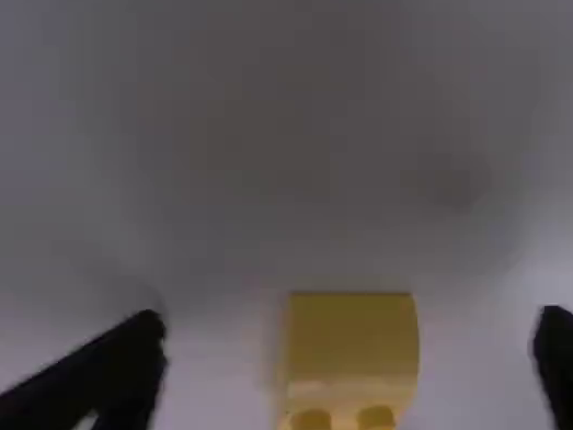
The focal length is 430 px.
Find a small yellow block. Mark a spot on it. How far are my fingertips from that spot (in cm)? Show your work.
Where the fingertips would meet: pixel (351, 332), depth ≈ 9.5 cm
Small yellow block: pixel (350, 351), depth ≈ 10.0 cm
Ahead = object depth - fingertip depth = 10.0 - 9.5 = 0.5 cm
Right of the fingertips ≈ 0.0 cm
Down from the fingertips ≈ 0.6 cm
Total distance = √(ahead² + right² + down²) = √(0.5² + 0.0² + 0.6²) = 0.8 cm
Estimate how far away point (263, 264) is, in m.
0.098
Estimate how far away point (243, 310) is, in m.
0.108
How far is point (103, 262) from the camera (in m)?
0.090
